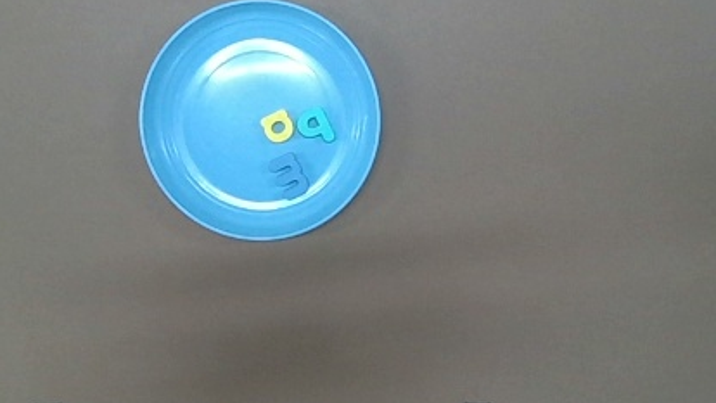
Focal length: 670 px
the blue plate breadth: 0.196 m
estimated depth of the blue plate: 0.563 m
